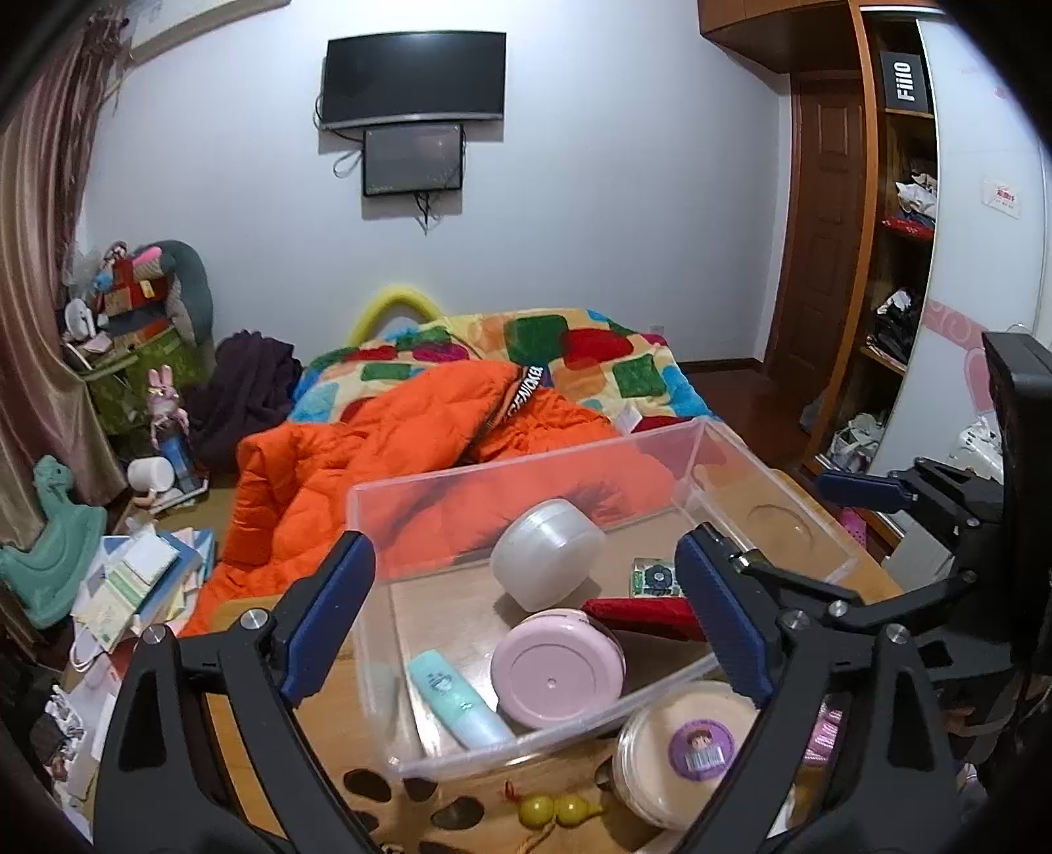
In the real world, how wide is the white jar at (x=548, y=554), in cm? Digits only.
5.8
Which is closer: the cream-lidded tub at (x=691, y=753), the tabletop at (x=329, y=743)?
cream-lidded tub
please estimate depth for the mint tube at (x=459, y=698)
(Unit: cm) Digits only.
16.6
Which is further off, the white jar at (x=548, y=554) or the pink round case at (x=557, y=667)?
white jar
